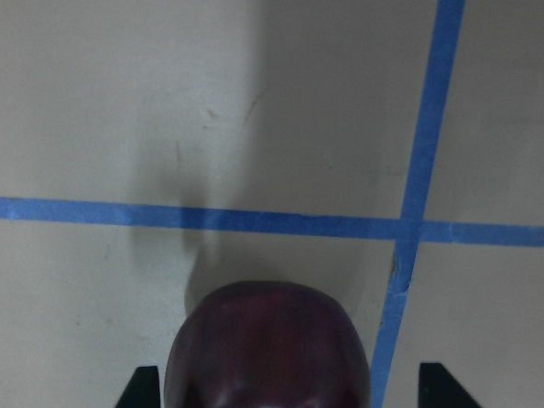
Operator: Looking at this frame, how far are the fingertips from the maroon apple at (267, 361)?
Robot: 0.030 metres
